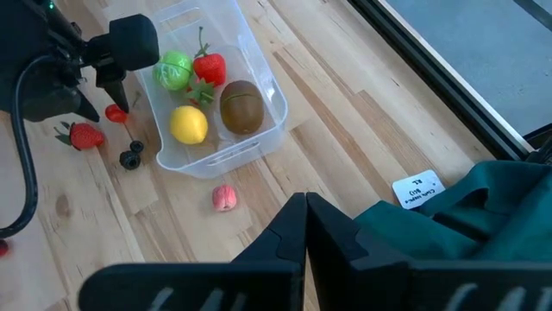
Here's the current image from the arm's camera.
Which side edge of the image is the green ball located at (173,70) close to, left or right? left
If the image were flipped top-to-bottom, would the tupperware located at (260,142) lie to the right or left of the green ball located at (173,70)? right
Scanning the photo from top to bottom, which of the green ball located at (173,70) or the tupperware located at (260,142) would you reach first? the green ball
